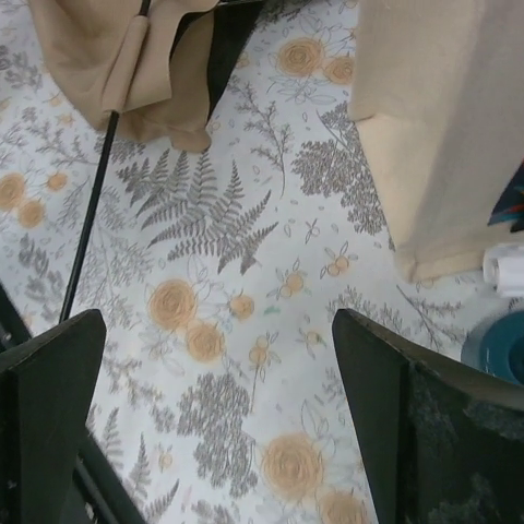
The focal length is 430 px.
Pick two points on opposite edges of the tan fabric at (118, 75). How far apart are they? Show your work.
Actual size ~ 12.6 cm
Opposite edges: (52, 75), (205, 75)
Size in pixels = 205 - 52 = 153 px
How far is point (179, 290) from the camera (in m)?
0.343
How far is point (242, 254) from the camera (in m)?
0.336
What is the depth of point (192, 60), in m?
0.361
